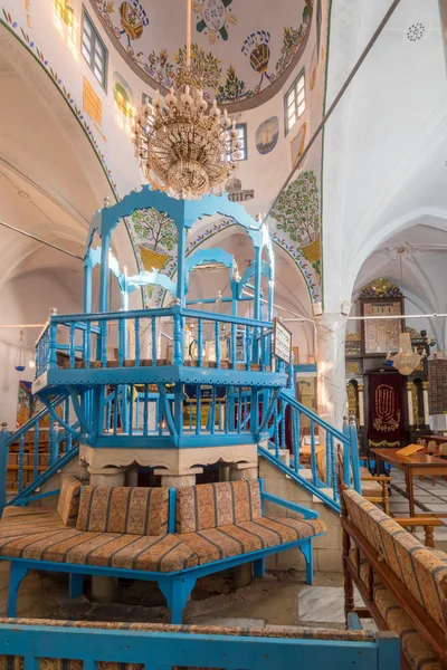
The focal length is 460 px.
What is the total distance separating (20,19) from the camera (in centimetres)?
658

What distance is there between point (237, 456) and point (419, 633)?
2880mm

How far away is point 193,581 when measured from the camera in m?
3.40

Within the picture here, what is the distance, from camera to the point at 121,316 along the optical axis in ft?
12.7

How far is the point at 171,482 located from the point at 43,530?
1.17 metres

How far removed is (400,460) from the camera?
704 cm

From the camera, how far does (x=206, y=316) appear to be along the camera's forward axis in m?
3.95

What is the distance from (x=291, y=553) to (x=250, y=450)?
1.18 m

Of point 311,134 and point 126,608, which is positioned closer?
point 126,608

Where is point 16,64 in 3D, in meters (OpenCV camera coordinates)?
(-3.17, -4.15, 7.03)

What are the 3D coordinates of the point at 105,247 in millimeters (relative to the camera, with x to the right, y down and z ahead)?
(-1232, -917, 4797)

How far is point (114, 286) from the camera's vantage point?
13086mm

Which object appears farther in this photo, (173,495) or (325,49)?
(325,49)

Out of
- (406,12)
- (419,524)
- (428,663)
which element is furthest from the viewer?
(406,12)

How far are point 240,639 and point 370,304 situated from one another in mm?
15894

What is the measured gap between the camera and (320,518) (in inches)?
187

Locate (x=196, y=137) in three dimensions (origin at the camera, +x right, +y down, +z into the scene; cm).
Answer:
(-39, -281, 653)

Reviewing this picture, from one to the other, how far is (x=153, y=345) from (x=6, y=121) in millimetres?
7100

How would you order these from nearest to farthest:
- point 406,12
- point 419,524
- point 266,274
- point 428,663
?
1. point 428,663
2. point 419,524
3. point 266,274
4. point 406,12

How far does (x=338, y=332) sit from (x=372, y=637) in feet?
30.9

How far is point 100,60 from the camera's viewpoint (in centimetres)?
929

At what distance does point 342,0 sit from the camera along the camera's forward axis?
24.7 feet

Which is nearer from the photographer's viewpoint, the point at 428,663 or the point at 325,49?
the point at 428,663
